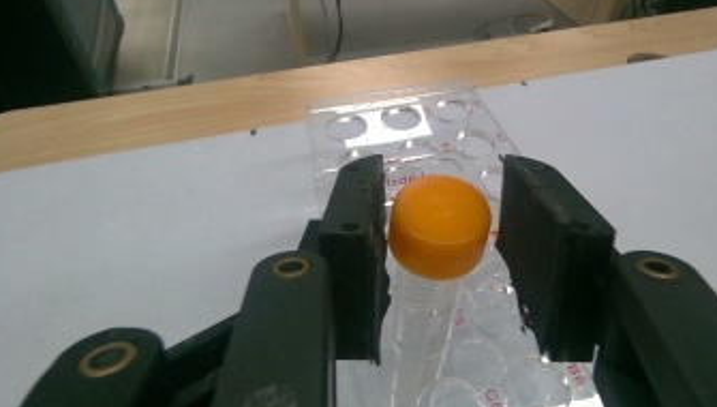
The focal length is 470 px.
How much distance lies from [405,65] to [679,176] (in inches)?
8.97

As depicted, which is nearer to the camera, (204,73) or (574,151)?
(574,151)

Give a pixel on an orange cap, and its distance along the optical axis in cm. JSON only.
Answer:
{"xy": [439, 225], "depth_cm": 7.9}

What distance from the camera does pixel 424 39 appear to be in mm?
1782

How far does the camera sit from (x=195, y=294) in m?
0.23

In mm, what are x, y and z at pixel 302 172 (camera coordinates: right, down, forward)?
(-32, -19, 282)

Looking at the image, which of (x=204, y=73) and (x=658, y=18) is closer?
(x=658, y=18)

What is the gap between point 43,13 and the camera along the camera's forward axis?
110.6cm

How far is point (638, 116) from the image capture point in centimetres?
30.6

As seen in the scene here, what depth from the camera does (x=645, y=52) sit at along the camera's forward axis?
0.40 meters

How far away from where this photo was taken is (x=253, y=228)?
25.3cm

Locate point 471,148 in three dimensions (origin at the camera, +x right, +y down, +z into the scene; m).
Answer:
(0.046, -0.022, 0.185)

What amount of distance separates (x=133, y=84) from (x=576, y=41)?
154.3cm

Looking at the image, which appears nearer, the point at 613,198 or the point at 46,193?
the point at 613,198

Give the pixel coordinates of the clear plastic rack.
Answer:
(403, 118)

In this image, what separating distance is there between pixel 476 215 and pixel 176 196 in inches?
8.98

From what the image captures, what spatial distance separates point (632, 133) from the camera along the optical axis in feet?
0.96

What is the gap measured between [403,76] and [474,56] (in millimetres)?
72

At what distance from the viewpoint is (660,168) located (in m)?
0.27
